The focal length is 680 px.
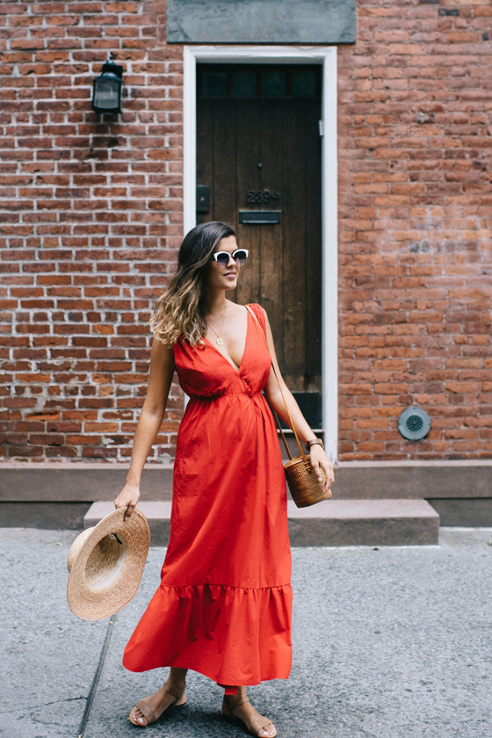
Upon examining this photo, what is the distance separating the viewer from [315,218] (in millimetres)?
5308

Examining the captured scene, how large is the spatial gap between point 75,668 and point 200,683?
57cm

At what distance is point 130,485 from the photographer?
8.49ft

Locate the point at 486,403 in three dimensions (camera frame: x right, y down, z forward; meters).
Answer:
(1.81, 0.26, 5.11)

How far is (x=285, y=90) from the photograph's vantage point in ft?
17.1

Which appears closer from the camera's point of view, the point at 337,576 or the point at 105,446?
the point at 337,576

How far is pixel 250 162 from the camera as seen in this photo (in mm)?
5253

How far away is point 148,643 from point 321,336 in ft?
10.6

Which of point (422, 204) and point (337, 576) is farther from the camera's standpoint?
point (422, 204)

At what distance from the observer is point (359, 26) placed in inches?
194

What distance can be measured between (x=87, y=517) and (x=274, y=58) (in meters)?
3.56

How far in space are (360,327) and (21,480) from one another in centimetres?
273

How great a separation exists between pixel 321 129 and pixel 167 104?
1.17 meters

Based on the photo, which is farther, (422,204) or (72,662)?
(422,204)

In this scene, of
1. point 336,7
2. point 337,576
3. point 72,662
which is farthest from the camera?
point 336,7

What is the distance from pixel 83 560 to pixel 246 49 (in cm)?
395

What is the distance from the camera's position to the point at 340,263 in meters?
5.01

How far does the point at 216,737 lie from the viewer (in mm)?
2553

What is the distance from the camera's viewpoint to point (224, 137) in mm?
5234

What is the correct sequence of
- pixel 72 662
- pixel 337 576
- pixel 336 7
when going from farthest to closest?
pixel 336 7, pixel 337 576, pixel 72 662

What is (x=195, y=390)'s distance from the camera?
261 centimetres

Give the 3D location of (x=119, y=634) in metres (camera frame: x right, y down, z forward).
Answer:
(-0.63, 1.33, 3.41)

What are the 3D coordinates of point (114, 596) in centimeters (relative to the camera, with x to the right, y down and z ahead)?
(-50, 86, 257)
